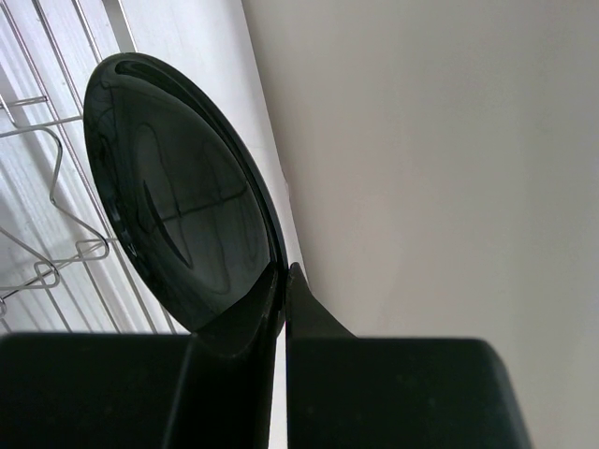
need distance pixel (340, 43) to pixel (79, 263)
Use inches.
Approximately 14.4 inches

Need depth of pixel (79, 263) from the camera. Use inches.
Approximately 11.5 inches

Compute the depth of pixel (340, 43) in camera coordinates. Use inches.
Approximately 17.1 inches

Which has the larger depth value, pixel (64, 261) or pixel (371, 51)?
Pixel (371, 51)

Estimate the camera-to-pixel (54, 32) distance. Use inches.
Approximately 10.6 inches

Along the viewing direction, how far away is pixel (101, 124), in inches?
Approximately 6.7 inches

